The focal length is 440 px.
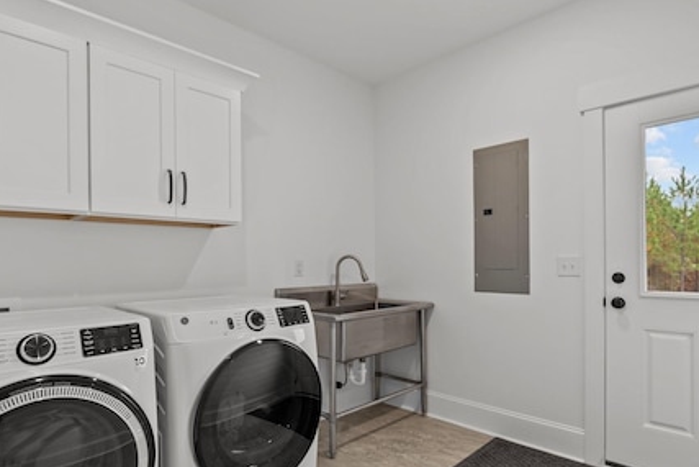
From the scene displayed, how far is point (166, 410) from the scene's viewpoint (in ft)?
4.96

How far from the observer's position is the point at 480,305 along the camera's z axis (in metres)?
2.85

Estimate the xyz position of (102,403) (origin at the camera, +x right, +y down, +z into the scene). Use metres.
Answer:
(-0.75, 0.52, 1.29)

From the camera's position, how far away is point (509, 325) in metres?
2.71

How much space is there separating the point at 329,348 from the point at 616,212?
5.47ft

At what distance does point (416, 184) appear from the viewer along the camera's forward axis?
3232 millimetres

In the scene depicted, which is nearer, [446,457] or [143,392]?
[143,392]

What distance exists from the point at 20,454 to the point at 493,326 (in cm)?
242

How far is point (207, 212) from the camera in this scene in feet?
6.93

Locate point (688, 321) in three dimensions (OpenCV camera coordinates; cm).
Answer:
(159, 42, 212)

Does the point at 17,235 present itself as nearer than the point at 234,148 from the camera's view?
Yes

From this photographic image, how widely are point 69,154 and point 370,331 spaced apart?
1.78 metres

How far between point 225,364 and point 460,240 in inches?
73.9

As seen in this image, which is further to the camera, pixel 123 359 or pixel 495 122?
pixel 495 122

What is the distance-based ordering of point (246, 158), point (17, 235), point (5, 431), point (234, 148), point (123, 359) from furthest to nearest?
point (246, 158) → point (234, 148) → point (17, 235) → point (123, 359) → point (5, 431)

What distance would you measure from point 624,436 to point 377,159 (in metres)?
2.35

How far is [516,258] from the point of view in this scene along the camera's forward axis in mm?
2694

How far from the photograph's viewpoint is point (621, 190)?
7.62 ft

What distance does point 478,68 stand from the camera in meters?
2.91

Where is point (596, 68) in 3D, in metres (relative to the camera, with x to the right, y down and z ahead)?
(1.29, -0.86, 2.42)

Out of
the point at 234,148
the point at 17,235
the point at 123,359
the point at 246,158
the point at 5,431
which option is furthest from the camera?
the point at 246,158

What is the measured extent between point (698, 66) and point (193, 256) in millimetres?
2587

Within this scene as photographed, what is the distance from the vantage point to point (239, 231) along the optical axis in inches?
102
